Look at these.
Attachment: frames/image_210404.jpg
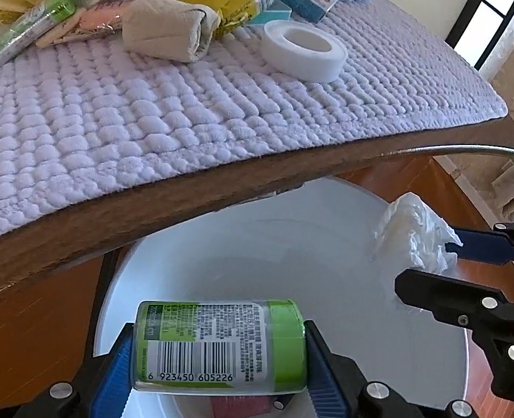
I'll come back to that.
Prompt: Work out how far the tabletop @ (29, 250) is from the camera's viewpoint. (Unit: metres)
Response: 0.088

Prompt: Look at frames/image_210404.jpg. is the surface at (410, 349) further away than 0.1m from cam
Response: Yes.

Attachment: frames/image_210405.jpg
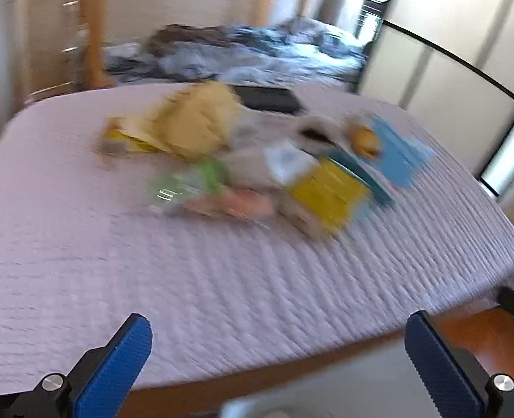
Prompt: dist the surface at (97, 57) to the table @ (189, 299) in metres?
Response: 1.104

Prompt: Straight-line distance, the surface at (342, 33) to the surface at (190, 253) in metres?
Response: 2.504

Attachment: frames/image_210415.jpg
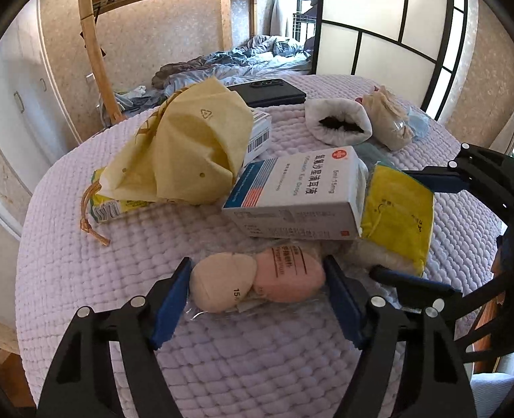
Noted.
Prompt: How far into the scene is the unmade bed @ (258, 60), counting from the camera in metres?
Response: 1.463

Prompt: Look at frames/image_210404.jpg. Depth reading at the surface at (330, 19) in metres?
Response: 0.239

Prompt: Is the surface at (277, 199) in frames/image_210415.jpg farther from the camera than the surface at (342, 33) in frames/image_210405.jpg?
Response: No.

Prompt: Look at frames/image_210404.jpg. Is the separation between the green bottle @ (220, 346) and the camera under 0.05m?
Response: No.

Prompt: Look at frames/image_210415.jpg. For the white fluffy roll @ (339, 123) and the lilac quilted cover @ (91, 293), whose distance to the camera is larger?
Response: white fluffy roll

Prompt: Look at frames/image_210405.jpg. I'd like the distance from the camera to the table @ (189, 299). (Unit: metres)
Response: 0.189

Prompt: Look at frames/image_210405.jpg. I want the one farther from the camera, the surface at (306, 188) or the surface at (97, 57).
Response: surface at (97, 57)

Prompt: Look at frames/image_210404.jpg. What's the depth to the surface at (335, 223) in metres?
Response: 0.268

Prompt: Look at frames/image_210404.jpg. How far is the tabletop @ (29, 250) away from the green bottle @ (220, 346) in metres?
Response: 0.078

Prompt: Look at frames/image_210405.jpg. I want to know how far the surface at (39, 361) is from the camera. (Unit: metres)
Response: 0.135

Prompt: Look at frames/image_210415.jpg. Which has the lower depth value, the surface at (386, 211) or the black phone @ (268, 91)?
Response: surface at (386, 211)

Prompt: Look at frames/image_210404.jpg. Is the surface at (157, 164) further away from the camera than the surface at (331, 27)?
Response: No.

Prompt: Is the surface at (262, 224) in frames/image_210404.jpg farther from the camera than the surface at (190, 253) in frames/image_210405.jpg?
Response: Yes.

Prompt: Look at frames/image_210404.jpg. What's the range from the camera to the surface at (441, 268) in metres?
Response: 0.130

